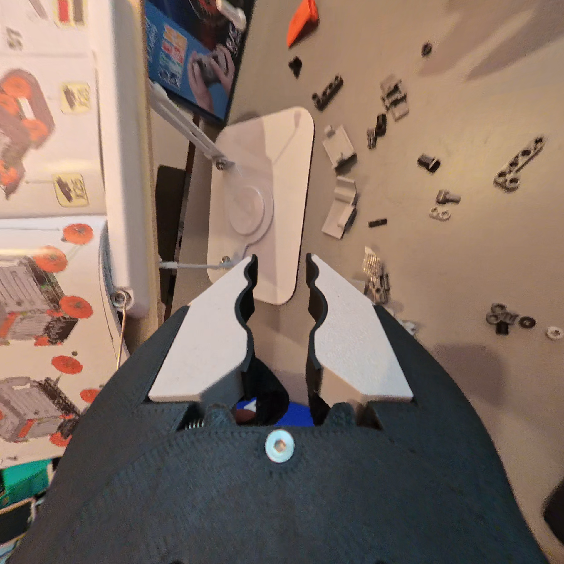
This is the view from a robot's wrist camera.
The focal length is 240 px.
### Note to self: check how much farther the stand at (282, 170) is from the camera than the instruction booklet at (45, 183). Roughly is fine.
around 14 cm

### Which is the more faraway one, the point at (221, 362) or the point at (332, 236)?
the point at (332, 236)

### How far does the point at (487, 15) lie from the point of view of this shot? Roughly is fine.
around 17 cm

